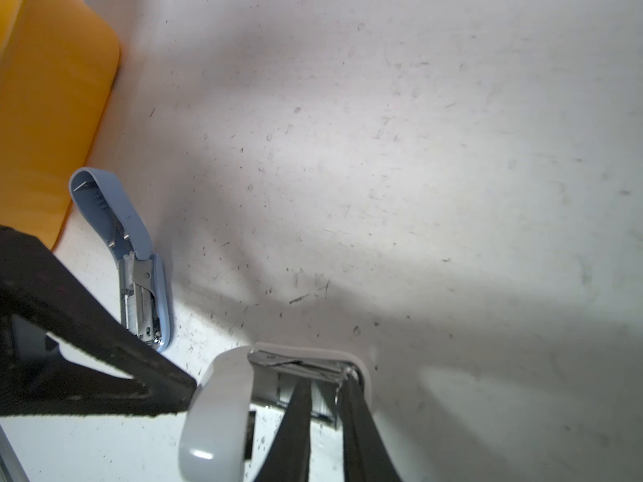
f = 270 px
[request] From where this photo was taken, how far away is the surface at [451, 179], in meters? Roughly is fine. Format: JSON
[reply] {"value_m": 0.11}
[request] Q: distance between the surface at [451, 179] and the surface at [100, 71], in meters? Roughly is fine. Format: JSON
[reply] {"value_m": 0.29}
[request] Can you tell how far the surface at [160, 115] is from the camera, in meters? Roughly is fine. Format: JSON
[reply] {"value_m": 0.20}
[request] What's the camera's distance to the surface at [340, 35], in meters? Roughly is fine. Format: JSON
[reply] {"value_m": 0.14}
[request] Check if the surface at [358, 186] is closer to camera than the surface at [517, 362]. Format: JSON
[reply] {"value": false}
